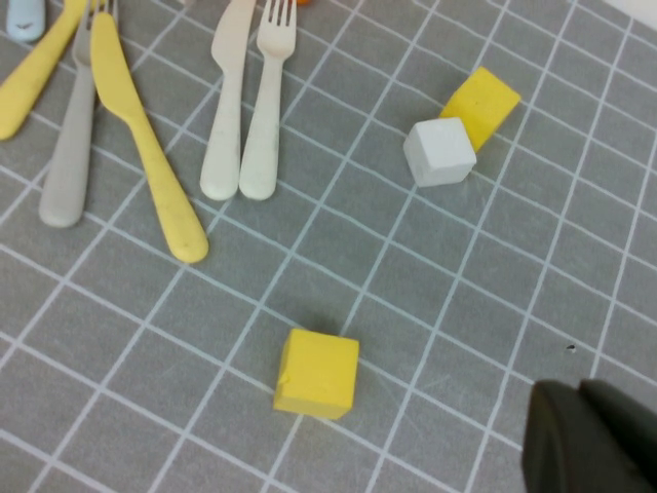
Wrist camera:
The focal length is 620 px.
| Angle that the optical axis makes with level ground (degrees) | 62 |
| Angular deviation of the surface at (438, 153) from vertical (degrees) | 84 |
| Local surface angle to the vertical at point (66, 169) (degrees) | 88 |
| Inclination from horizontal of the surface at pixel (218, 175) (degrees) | 7 |
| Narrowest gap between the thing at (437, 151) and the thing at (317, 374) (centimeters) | 13.1 |
